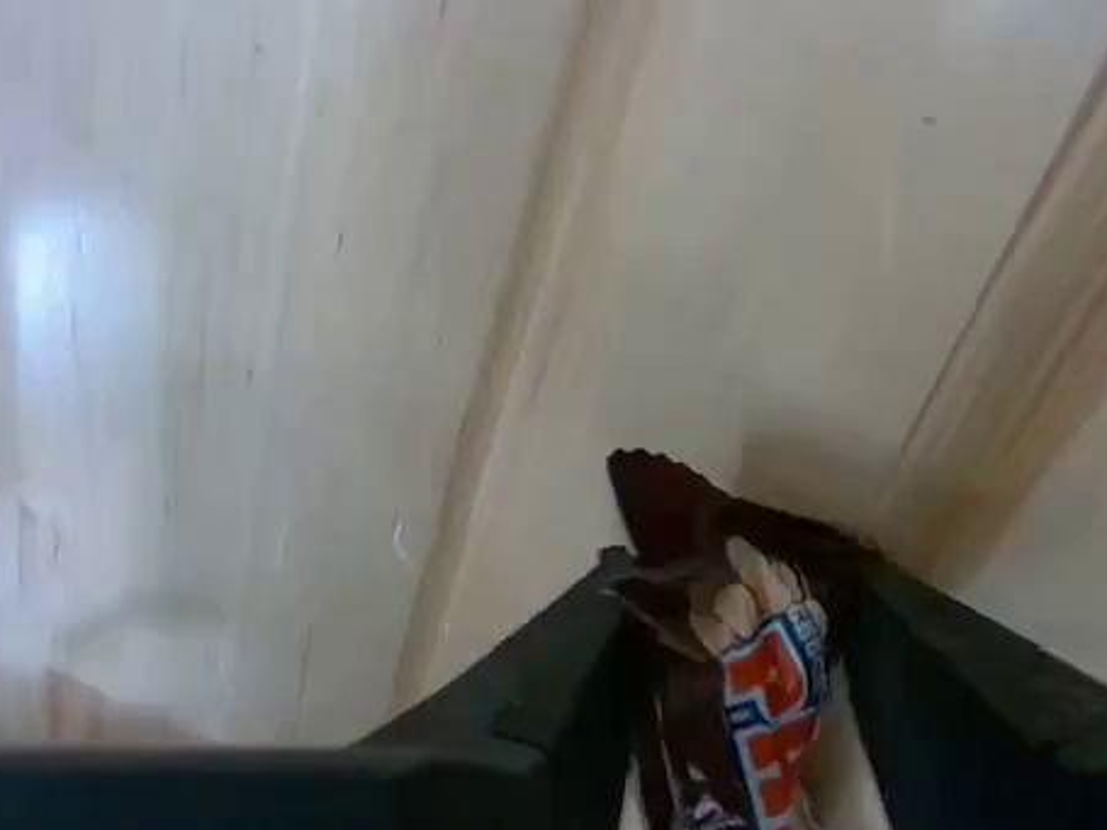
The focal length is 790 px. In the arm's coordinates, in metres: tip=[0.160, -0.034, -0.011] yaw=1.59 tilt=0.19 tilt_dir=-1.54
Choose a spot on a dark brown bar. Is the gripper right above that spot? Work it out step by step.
Dark brown bar: pixel (723, 694)
Where the gripper would land: (743, 583)
Error right in the image ≈ 0.000 m
Error up in the image ≈ -0.001 m
Image right, in the arm's axes = (cos(yaw), sin(yaw)) = (cos(1.59), sin(1.59)) = (-0.019, 1.000)
Image up, in the arm's axes = (-sin(yaw), cos(yaw)) = (-1.000, -0.019)
Move = error right × image right + error up × image up = 0.000 × (-0.019, 1.000) + (-0.001) × (-1.000, -0.019) = (0.001, 0.000) m
New position = tip + move = (0.160, -0.034) + (0.001, 0.000) = (0.161, -0.034) m
Length of the move = √(0.001² + 0.000²) = 0.001 m
Lined up (within 0.02 m)? 0.001 < 0.02, so yes
